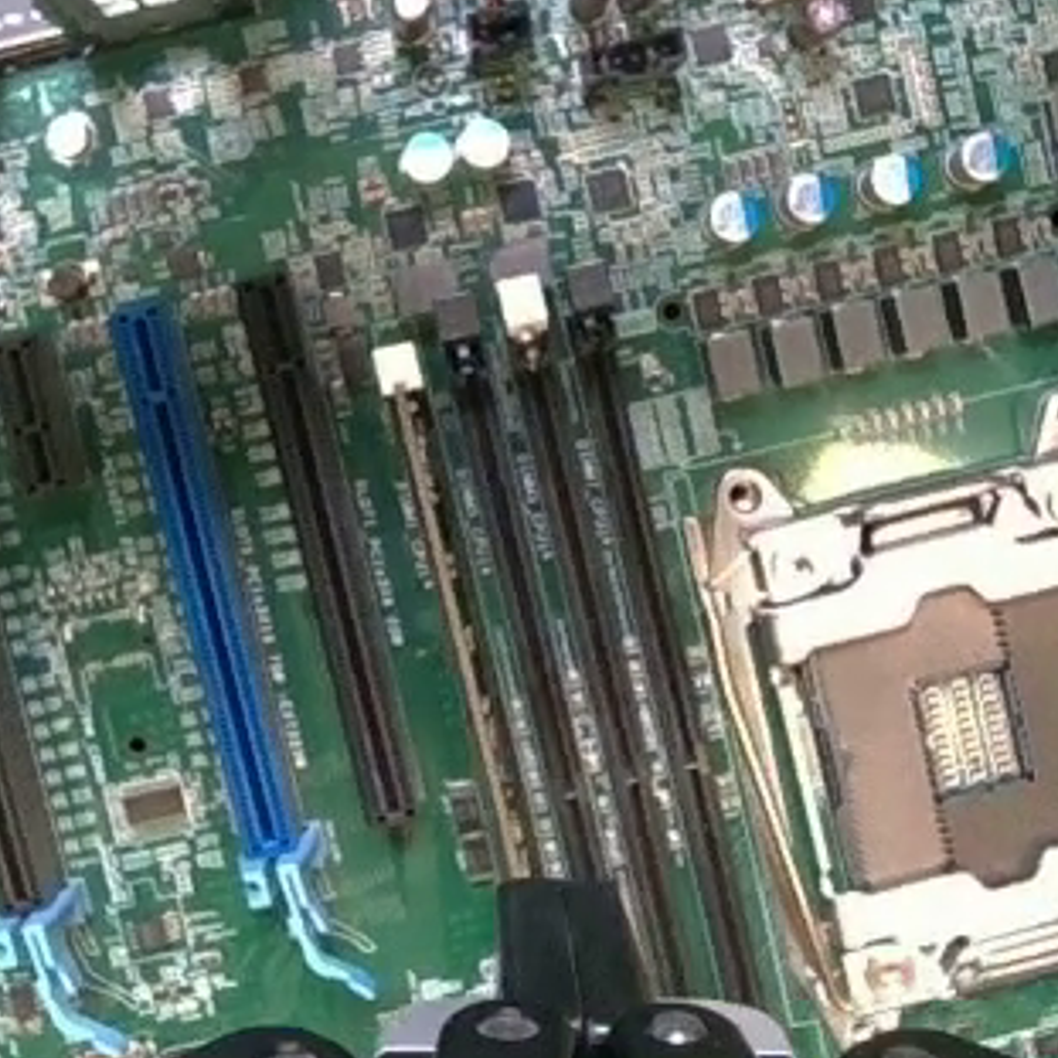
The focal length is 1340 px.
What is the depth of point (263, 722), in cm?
21.3
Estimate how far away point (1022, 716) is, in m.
0.223
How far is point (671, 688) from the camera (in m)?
0.221
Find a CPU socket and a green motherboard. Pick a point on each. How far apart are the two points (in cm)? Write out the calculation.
CPU socket: at (954, 665), depth ≈ 22.2 cm
Green motherboard: at (175, 171), depth ≈ 22.0 cm
Gap in the image plane ≈ 15.3 cm
Depth gap = 22.2 − 22.0 = 0.2 cm
Distance = √(gap in the image plane² + depth gap²) = √(15.3² + 0.2²) = 15.3 cm
